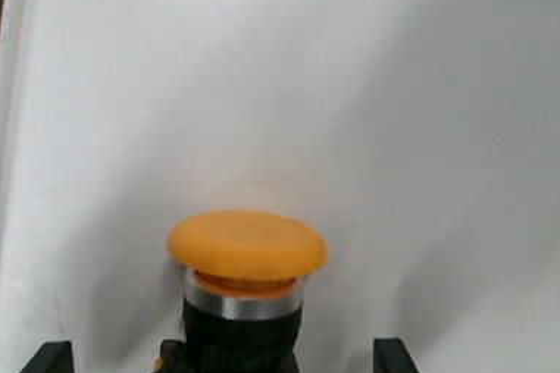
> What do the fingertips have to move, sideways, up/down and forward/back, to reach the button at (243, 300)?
7 mm to the right / 29 mm up / 32 mm back.
